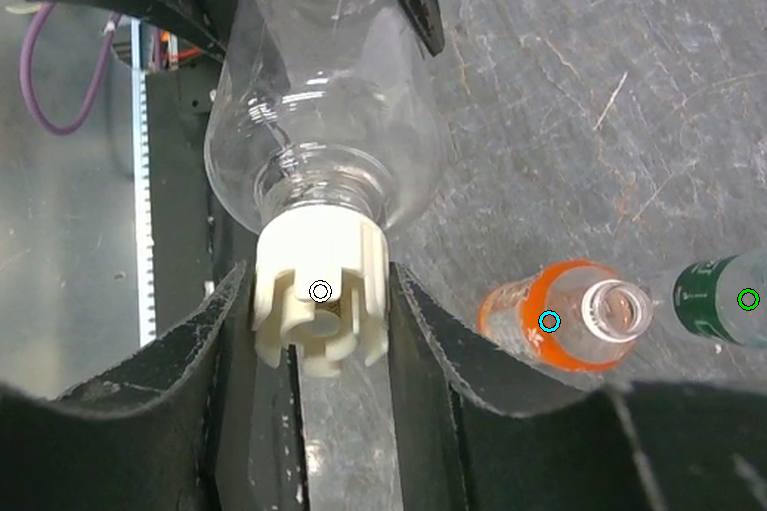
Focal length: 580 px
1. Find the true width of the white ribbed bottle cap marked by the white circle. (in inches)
1.1 inches wide.
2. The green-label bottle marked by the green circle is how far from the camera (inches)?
It's roughly 14.1 inches from the lens.
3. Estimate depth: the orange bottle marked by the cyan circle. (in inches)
12.5 inches or so.
